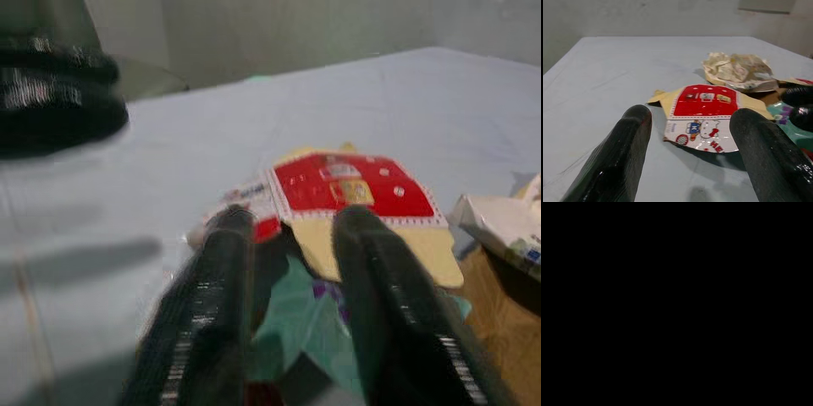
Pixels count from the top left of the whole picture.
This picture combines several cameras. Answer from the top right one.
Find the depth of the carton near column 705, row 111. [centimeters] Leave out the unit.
21.0
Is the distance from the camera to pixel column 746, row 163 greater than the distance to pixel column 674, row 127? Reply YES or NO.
NO.
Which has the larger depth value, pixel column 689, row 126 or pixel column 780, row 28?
pixel column 780, row 28
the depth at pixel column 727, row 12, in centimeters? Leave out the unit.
86.1
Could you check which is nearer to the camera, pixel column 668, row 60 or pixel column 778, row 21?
pixel column 668, row 60
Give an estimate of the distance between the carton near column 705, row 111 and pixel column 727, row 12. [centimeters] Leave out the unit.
82.5
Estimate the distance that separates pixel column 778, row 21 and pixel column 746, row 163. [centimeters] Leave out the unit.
103.1
